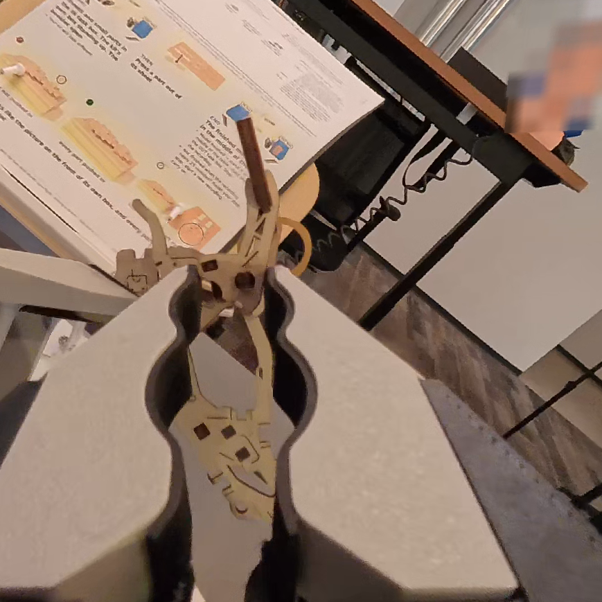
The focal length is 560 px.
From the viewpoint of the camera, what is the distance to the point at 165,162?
0.500 metres

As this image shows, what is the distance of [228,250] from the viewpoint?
19.70 inches

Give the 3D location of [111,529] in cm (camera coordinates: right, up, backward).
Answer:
(-2.4, -2.9, -6.5)

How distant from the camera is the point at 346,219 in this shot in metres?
2.475

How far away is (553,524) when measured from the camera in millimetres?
74

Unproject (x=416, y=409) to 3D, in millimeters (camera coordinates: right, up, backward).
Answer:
(17, -18, -91)

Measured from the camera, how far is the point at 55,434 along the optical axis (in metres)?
0.078

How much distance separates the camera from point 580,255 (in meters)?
4.697

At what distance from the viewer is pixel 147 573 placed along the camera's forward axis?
67 mm

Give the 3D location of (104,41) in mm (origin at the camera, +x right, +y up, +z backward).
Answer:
(-190, 241, -517)

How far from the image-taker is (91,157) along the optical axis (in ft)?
1.574

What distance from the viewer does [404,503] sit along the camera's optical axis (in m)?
0.074
